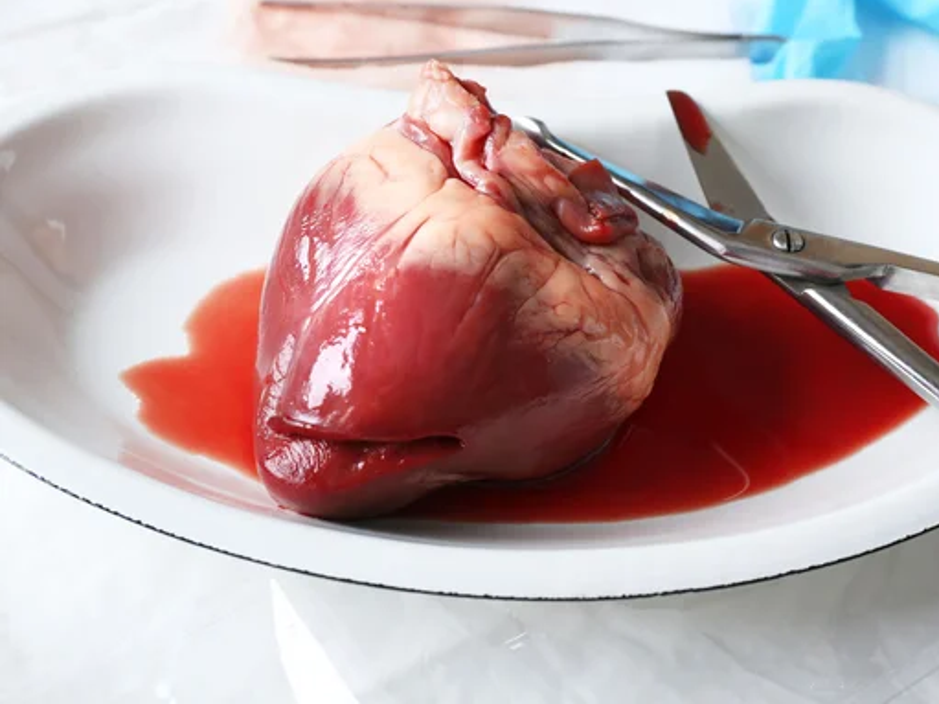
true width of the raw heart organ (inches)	3.8
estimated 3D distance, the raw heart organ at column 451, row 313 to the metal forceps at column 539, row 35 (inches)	7.7
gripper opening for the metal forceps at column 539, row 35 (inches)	0.6
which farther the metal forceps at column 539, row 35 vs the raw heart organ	metal forceps
